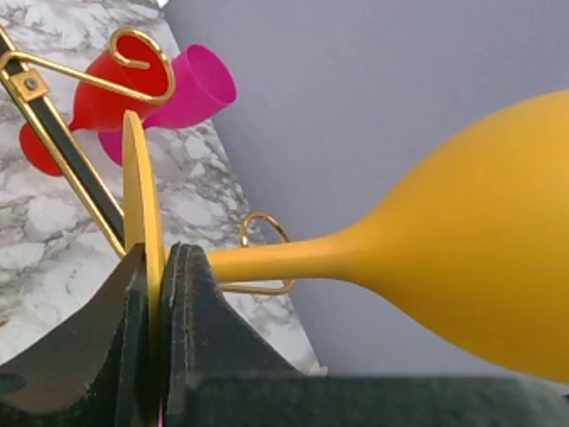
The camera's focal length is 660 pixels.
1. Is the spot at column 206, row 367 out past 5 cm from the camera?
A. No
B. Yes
B. Yes
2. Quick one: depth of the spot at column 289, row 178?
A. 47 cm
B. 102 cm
B. 102 cm
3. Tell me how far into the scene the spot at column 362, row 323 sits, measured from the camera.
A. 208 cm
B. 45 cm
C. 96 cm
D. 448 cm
C. 96 cm
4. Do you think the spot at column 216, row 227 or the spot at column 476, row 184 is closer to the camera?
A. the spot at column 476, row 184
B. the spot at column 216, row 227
A. the spot at column 476, row 184
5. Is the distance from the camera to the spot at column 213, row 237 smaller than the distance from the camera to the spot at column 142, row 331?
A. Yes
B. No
B. No
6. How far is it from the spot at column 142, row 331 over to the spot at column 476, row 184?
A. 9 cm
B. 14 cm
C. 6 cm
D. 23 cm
A. 9 cm
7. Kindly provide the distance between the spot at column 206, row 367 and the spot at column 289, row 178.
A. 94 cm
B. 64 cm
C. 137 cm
A. 94 cm
